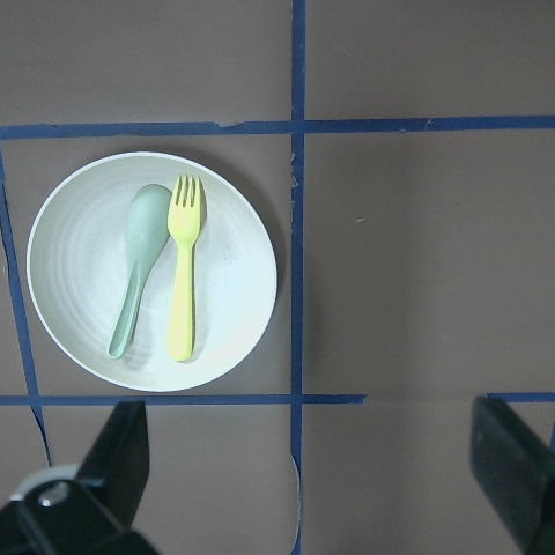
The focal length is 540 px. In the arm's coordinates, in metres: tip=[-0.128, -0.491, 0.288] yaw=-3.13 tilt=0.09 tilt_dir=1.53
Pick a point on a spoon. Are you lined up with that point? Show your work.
Spoon: pixel (148, 208)
Going straight down, the gripper lands at: (293, 217)
Gap right in the picture ≈ -0.113 m
Gap up in the picture ≈ 0.011 m
Picture right, in the arm's axes = (cos(yaw), sin(yaw)) = (cos(-3.13), sin(-3.13)) = (-1.000, -0.012)
Picture up, in the arm's axes = (-sin(yaw), cos(yaw)) = (0.012, -1.000)
Move = gap right * picture right + gap up * picture up = -0.113 * (-1.000, -0.012) + 0.011 * (0.012, -1.000) = (0.113, -0.010) m
Goal = tip + move = (-0.128, -0.491) + (0.113, -0.010) = (-0.015, -0.501) m
Length of the move = sqrt(0.113^2 + (-0.010)^2) = 0.113 m
Lined up (within 0.02 m)? 0.113 >= 0.02, so no
